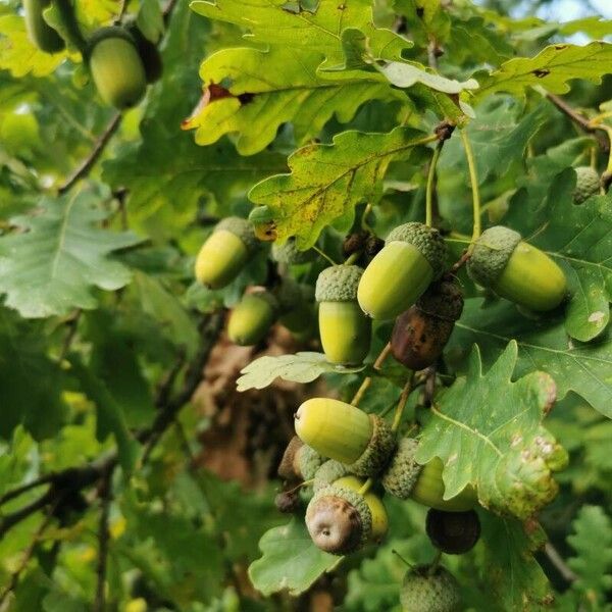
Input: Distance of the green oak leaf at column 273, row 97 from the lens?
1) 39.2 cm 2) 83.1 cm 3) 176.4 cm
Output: 1
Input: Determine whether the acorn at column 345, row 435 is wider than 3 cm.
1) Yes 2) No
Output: 2
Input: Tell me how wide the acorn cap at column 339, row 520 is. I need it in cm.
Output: 1.9 cm
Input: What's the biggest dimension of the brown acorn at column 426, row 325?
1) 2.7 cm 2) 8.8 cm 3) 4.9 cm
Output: 1
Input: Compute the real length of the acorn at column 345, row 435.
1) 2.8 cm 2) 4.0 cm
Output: 1
